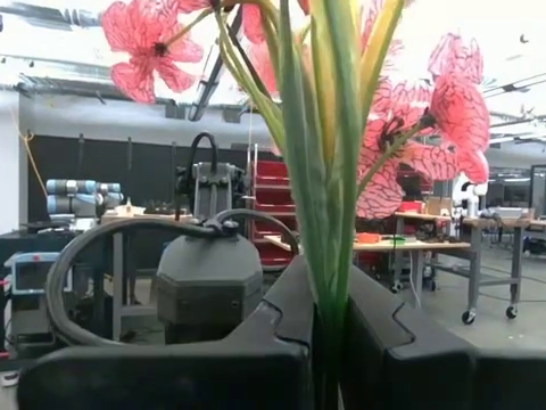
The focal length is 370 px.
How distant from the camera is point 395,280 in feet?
14.11

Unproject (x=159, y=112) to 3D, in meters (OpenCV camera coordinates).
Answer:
(-1.432, -1.178, 4.703)

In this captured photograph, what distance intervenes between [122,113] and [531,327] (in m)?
4.96

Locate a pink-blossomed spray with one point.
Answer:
(397, 103)

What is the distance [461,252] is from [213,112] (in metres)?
3.34

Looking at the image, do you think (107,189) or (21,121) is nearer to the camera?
(107,189)

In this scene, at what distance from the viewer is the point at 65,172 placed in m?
3.92

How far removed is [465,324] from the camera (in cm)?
318.7

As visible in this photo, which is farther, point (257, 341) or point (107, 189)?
point (107, 189)

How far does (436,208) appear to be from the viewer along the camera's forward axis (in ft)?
12.15

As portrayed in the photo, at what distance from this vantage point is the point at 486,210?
11.013 ft

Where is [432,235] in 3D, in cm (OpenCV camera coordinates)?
(155.9, 29.3, 351.1)

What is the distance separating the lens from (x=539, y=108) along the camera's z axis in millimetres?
4741

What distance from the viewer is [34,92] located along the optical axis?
15.184 ft

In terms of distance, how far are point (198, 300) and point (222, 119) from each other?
4.77 metres

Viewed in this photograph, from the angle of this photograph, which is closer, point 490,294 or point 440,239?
point 440,239

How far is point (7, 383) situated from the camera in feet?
6.81

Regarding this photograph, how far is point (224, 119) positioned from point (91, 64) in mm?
1664
